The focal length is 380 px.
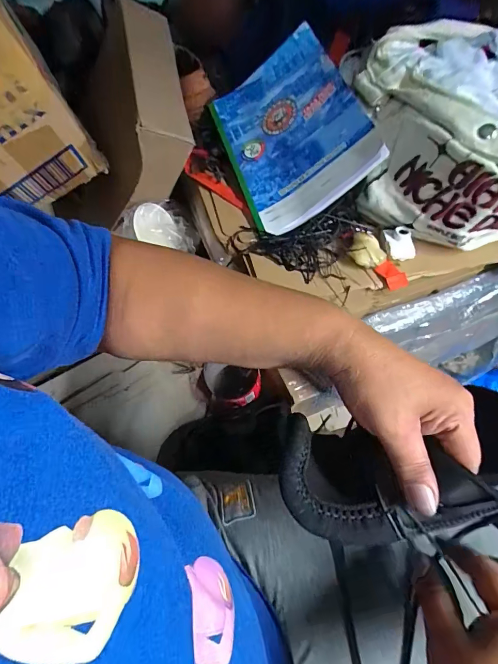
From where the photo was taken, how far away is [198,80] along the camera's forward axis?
53.0 centimetres

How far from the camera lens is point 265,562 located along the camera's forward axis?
12.20 inches

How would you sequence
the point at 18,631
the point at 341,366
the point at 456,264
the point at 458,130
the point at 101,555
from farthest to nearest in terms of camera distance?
the point at 456,264 > the point at 458,130 > the point at 341,366 > the point at 101,555 > the point at 18,631

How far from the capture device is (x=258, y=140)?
504 mm

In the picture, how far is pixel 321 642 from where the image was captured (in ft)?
0.996

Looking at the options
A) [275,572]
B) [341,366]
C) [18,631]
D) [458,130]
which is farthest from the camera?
[458,130]

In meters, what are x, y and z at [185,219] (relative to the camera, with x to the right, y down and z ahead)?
(-0.089, -0.158, 0.532)

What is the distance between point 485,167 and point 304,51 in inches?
11.09

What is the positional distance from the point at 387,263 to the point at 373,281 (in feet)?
0.086

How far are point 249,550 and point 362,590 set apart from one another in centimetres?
9.4

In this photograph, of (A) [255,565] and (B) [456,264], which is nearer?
(A) [255,565]

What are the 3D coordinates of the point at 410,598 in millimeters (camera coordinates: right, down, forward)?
(124, 205, 292)

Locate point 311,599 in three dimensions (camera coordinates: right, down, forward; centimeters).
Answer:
(5.0, 21.3, 30.4)

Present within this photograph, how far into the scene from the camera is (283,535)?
0.320m

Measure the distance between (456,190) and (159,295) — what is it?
1.042ft

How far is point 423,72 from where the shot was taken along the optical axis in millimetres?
394

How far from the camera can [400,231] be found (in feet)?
1.441

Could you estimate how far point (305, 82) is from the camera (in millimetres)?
487

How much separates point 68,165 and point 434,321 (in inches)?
18.10

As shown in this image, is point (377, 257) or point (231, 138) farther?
point (231, 138)

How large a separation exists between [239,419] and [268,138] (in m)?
0.420

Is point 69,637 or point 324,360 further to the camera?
point 324,360

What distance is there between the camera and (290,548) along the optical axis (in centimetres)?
31.4
